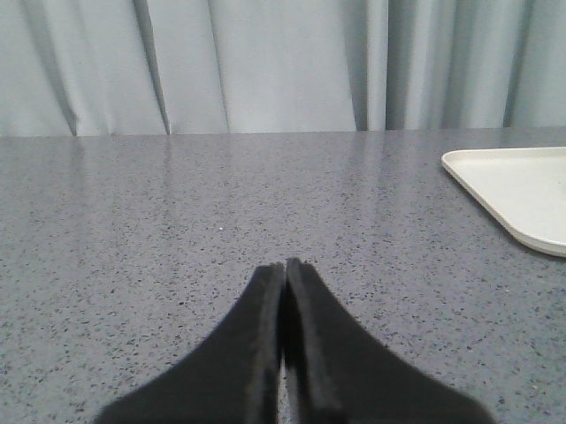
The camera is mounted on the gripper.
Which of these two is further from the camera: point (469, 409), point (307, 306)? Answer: point (307, 306)
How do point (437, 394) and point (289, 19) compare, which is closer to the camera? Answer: point (437, 394)
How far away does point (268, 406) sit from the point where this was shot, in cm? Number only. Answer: 7.0
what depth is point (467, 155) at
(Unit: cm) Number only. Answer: 48.1
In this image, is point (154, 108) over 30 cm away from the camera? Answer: Yes
